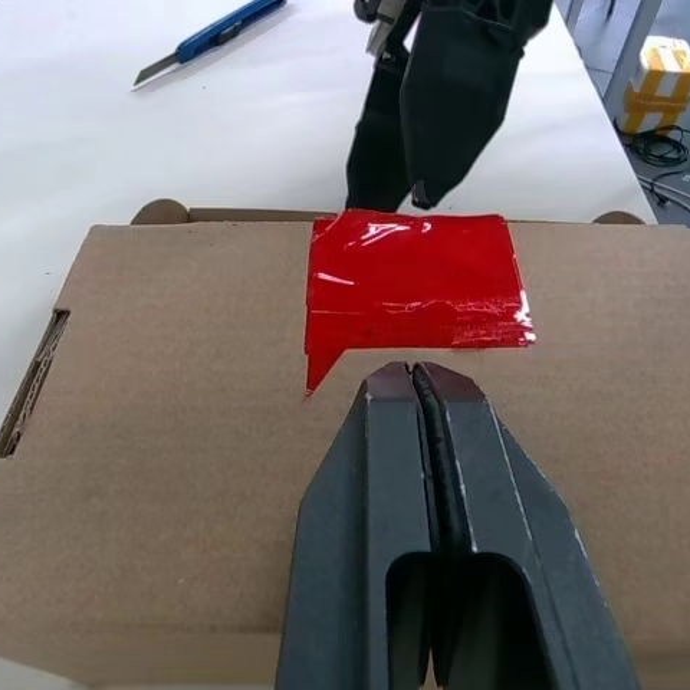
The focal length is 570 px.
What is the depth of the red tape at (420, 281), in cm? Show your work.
Real size ≈ 4.8 cm
Edge pixels: (307, 307), (514, 260)
Apparent size = sqrt((514 - 307)^2 + (307 - 260)^2) = 212 px
Distance = focal length * real size / apparent size = 570 * 4.8 / 212 = 12.9 cm
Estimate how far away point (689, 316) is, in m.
0.120
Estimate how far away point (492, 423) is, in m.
0.074
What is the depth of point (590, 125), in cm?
27.9
